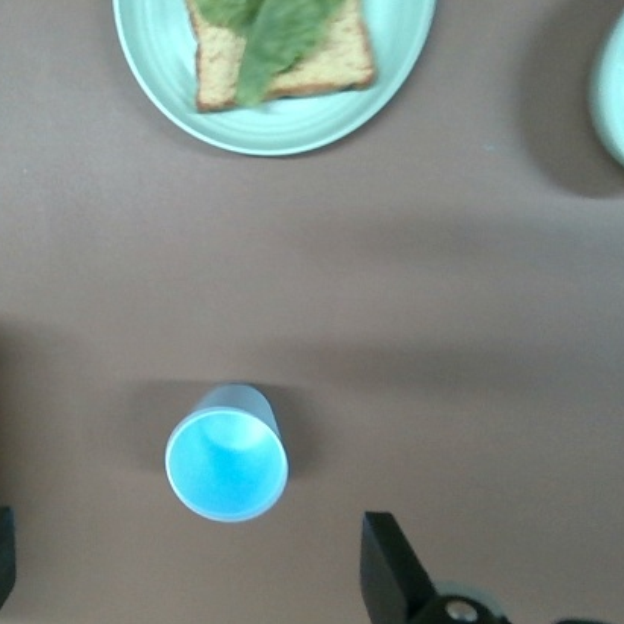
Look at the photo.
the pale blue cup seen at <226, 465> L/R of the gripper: Right.
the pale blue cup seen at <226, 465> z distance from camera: 17.3 inches.
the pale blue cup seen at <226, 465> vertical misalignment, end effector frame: Down 2.8 inches.
